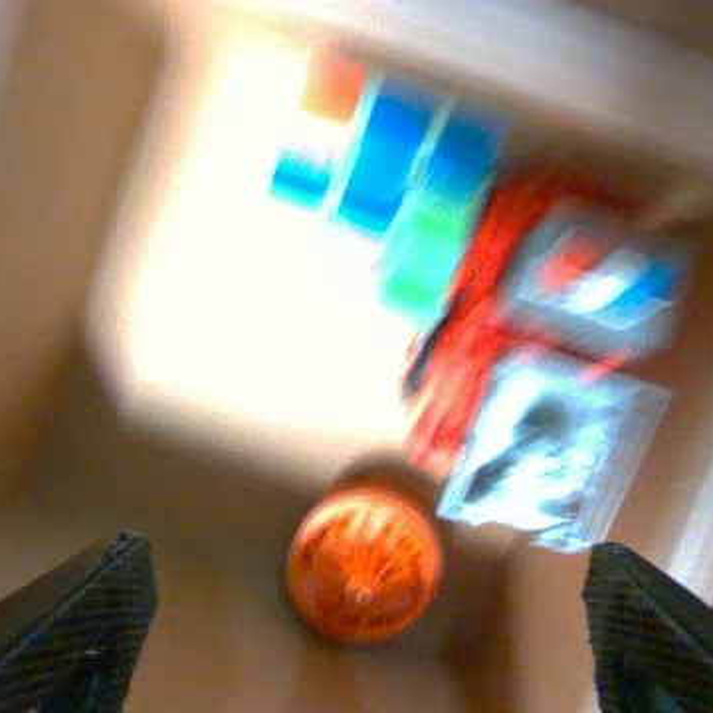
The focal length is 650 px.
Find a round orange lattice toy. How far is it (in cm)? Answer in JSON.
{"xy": [363, 563], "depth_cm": 21.0}
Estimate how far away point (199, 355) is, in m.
0.230
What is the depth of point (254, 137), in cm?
21.9
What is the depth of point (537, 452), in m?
0.157
